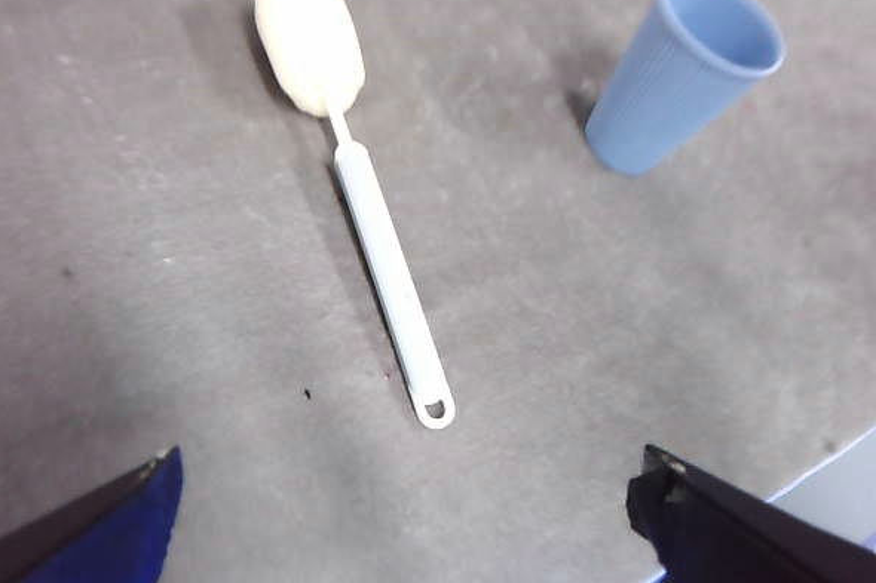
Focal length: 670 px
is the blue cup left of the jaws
No
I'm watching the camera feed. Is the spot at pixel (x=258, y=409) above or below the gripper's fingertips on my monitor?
Above
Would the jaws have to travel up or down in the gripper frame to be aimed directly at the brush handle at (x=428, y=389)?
Down
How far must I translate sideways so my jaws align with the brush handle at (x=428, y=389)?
7 mm to the right
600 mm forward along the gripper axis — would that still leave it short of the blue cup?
No
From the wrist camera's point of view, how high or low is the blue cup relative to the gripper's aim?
81 mm up
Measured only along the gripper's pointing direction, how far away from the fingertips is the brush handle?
201 mm
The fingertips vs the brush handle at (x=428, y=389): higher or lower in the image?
Lower
